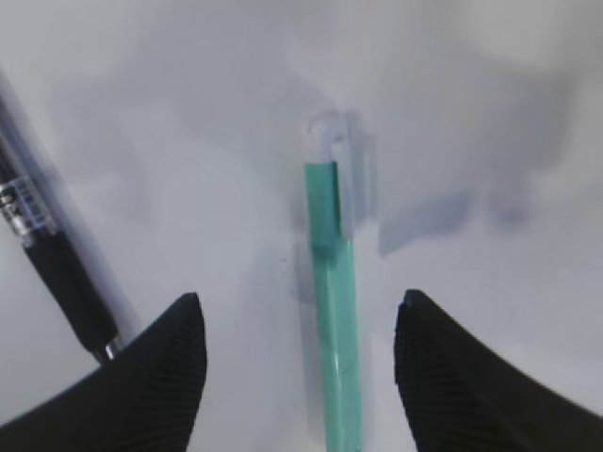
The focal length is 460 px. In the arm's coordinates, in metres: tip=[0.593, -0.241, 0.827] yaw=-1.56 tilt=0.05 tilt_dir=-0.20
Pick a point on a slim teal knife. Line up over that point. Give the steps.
Slim teal knife: pixel (334, 283)
Spot straight below the gripper: (296, 248)
Gap right in the picture ≈ 0.012 m
Gap up in the picture ≈ -0.007 m
Picture right, in the arm's axes = (cos(yaw), sin(yaw)) = (cos(-1.56), sin(-1.56)) = (0.011, -1.000)
Picture up, in the arm's axes = (-sin(yaw), cos(yaw)) = (1.000, 0.011)
Move = gap right · picture right + gap up · picture up = 0.012 · (0.011, -1.000) + (-0.007) · (1.000, 0.011) = (-0.007, -0.012) m
Goal = tip + move = (0.593, -0.241) + (-0.007, -0.012) = (0.586, -0.253) m
Distance to move = √((-0.007)² + (-0.012)²) = 0.014 m
Lined up before the move (within 0.02 m)? 0.014 < 0.02, so yes
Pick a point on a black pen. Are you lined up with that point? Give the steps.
Black pen: pixel (52, 273)
Spot straight below the gripper: (296, 248)
Gap right in the picture ≈ -0.074 m
Gap up in the picture ≈ -0.003 m
Picture right, in the arm's axes = (cos(yaw), sin(yaw)) = (cos(-1.56), sin(-1.56)) = (0.011, -1.000)
Picture up, in the arm's axes = (-sin(yaw), cos(yaw)) = (1.000, 0.011)
Move = gap right · picture right + gap up · picture up = -0.074 · (0.011, -1.000) + (-0.003) · (1.000, 0.011) = (-0.004, 0.074) m
Goal = tip + move = (0.593, -0.241) + (-0.004, 0.074) = (0.589, -0.167) m
Distance to move = √((-0.004)² + 0.074²) = 0.074 m
Lined up (within 0.02 m)? 0.074 ≥ 0.02, so no
